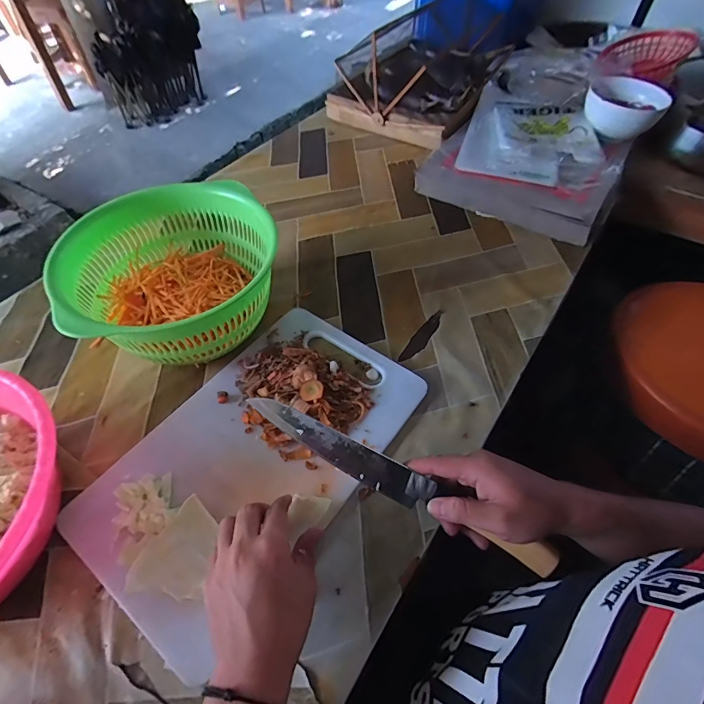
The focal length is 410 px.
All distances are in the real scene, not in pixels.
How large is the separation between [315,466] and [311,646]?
14.0cm

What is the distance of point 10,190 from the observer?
1.84 meters

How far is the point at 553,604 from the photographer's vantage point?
271mm

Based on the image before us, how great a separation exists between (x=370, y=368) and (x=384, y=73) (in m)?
0.67

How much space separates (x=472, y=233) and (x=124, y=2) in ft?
8.39

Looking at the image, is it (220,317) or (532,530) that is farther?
(220,317)

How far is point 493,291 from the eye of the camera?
0.54m

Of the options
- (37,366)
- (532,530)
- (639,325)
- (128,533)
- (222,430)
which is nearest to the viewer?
(532,530)

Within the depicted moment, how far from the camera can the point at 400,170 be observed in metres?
0.70

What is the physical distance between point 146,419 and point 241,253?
229 mm

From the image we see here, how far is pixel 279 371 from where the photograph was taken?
444 millimetres

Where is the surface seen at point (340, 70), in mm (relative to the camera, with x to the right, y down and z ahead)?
(-20, -512, 737)

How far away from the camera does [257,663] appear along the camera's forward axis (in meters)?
0.25

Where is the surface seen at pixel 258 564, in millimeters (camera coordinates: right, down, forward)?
(-64, 144, 276)

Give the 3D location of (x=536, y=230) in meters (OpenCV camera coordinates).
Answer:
(0.279, -0.183, 0.614)

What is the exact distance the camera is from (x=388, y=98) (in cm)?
83.1

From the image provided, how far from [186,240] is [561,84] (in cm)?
72.2

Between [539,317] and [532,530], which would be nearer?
[532,530]

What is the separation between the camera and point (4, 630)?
32.0 centimetres

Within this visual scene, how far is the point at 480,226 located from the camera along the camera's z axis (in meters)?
0.63

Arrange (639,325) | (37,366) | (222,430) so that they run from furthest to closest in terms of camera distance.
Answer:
(639,325), (37,366), (222,430)

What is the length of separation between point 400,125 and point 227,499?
0.71m

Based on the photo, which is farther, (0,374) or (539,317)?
(539,317)
